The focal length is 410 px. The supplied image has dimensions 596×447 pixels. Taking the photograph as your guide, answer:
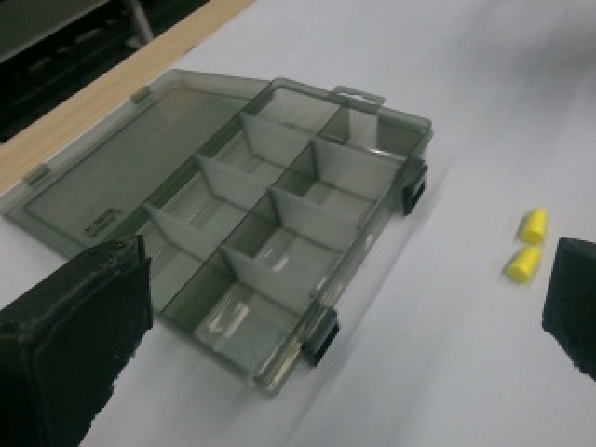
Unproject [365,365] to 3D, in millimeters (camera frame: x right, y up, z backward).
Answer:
(37, -77, -218)

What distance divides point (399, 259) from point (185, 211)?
0.512 feet

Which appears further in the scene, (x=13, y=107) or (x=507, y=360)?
(x=13, y=107)

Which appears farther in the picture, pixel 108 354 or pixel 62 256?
pixel 62 256

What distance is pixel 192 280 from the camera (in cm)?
21.9

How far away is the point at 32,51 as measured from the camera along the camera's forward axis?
1.710 metres

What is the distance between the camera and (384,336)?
0.226m

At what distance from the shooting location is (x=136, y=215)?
9.94 inches

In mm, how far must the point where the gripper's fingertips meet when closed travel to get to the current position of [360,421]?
129

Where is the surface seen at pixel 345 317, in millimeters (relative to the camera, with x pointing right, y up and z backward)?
(28, -55, -236)

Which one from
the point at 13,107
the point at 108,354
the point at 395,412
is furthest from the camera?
the point at 13,107

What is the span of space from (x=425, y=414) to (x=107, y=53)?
6.571ft

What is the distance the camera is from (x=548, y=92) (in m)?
0.335

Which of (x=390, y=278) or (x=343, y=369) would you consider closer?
(x=343, y=369)

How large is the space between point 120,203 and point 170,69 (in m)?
0.160

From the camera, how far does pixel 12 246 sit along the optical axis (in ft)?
0.973

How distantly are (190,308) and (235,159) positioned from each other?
139 millimetres

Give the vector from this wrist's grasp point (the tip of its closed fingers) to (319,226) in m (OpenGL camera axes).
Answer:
(0.000, 0.006, -0.135)

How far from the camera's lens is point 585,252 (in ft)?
0.250

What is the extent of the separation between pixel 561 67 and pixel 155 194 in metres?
0.360

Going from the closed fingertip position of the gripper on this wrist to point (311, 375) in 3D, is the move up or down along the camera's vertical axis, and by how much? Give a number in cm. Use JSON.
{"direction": "down", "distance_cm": 7.5}

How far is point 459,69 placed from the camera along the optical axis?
0.368 m

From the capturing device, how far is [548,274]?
0.236 metres

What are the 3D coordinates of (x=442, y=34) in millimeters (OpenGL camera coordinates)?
(148, 193, -407)

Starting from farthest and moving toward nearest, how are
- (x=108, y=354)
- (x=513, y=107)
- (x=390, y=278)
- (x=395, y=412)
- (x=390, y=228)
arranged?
(x=513, y=107) → (x=390, y=228) → (x=390, y=278) → (x=395, y=412) → (x=108, y=354)

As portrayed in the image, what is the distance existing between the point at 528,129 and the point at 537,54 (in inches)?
4.33

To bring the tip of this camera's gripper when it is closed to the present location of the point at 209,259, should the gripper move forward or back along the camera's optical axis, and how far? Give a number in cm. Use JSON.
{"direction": "forward", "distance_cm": 11.1}
